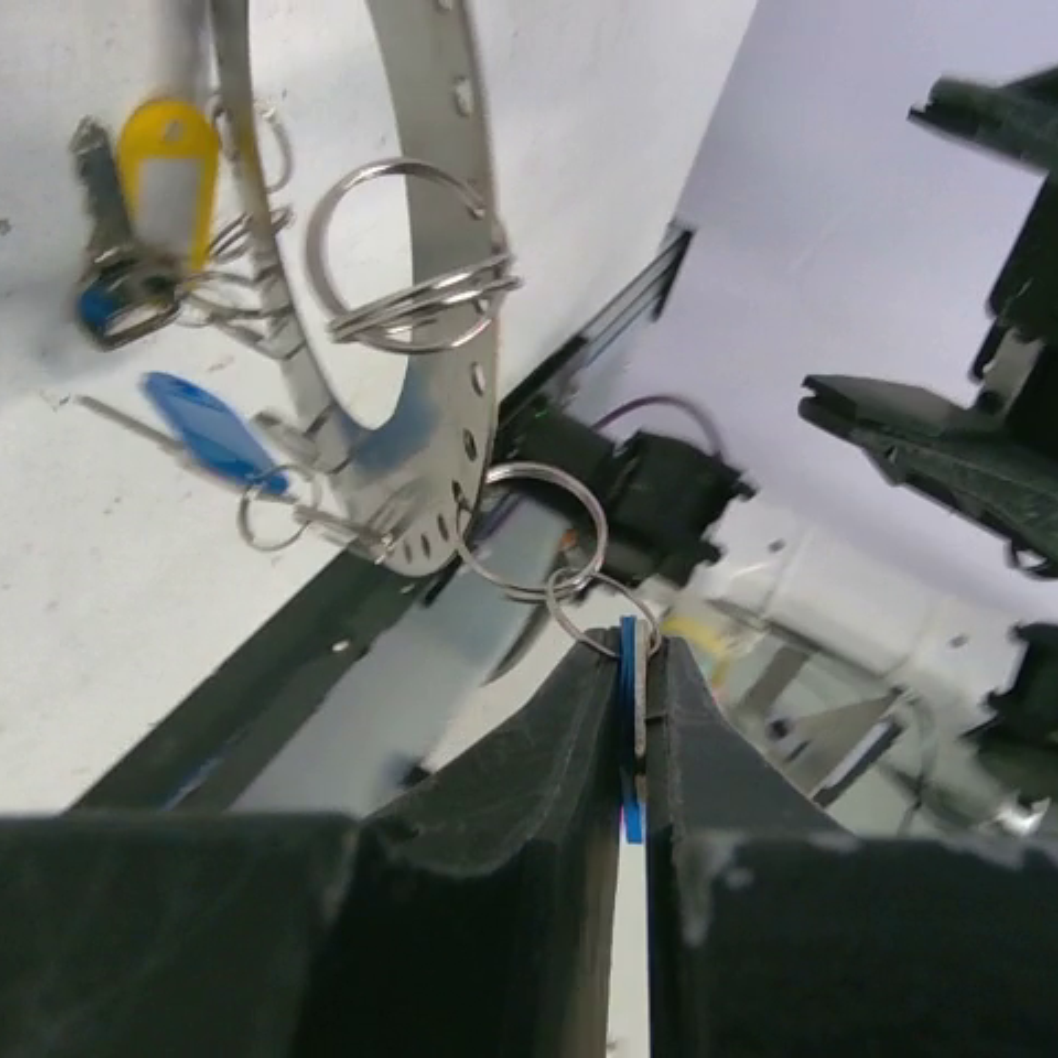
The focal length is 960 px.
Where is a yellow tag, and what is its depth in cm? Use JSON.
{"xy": [166, 137], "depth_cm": 20.2}
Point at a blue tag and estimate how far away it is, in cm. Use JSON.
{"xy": [206, 424], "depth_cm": 26.3}
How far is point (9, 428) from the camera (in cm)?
20.5
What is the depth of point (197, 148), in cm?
21.2
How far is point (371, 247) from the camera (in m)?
0.316
